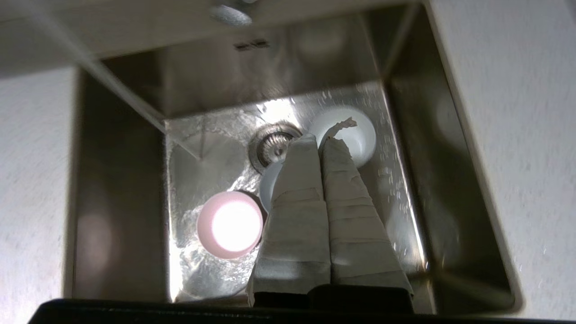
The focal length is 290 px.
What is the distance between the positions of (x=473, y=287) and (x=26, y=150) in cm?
63.1

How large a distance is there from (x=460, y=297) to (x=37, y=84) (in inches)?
27.08

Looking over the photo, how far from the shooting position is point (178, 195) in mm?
591

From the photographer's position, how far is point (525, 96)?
338 millimetres

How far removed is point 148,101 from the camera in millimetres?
545

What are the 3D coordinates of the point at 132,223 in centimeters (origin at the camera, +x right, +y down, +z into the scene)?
(-26.2, 10.1, 48.1)

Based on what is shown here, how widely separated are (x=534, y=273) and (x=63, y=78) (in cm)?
64.2

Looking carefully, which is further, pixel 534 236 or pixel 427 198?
pixel 427 198

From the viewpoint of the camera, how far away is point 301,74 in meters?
0.529

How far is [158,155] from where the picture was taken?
23.48 inches

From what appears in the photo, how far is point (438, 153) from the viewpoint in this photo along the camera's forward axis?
0.415 metres

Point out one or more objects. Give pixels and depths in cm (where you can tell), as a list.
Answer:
- pale blue bowl [268, 185]
- drain strainer [272, 144]: 59.3 cm
- pale pink bowl [230, 225]: 55.7 cm
- white bowl [355, 132]: 54.1 cm

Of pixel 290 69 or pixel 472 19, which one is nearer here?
pixel 472 19

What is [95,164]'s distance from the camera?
1.396 feet

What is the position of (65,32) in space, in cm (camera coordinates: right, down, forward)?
(-34.6, -20.2, 44.4)

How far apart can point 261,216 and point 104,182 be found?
258 millimetres

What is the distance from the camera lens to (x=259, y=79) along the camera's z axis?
529 millimetres
